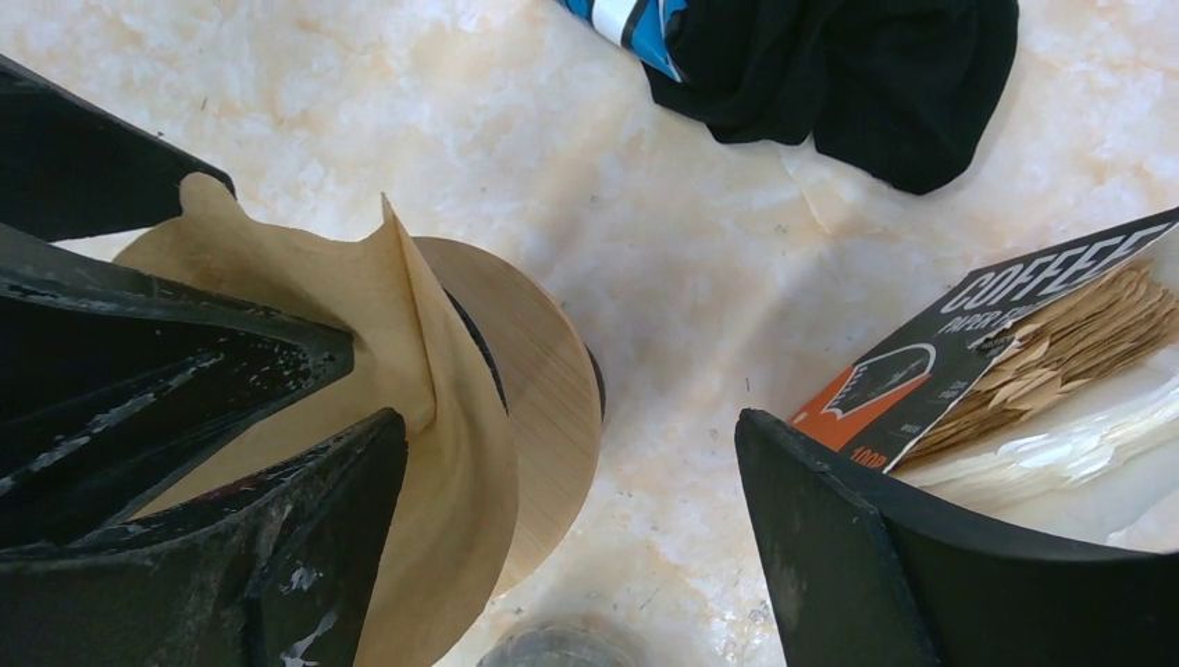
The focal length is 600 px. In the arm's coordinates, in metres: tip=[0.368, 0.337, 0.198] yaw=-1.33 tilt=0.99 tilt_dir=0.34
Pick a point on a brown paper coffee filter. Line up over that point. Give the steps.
Brown paper coffee filter: pixel (358, 285)
Spot straight below the gripper: (592, 417)
Offset right in the picture ≈ -0.042 m
Offset up in the picture ≈ 0.029 m
Picture right, in the arm's axes = (cos(yaw), sin(yaw)) = (cos(-1.33), sin(-1.33)) = (0.238, -0.971)
Picture up, in the arm's axes = (-sin(yaw), cos(yaw)) = (0.971, 0.238)
Move = offset right * picture right + offset up * picture up = -0.042 * (0.238, -0.971) + 0.029 * (0.971, 0.238) = (0.018, 0.048) m
Target = tip + move = (0.368, 0.337) + (0.018, 0.048) = (0.386, 0.385) m
Distance to move = sqrt(0.018^2 + 0.048^2) = 0.051 m
Lined up before moving (within 0.02 m)? 0.051 >= 0.02, so no
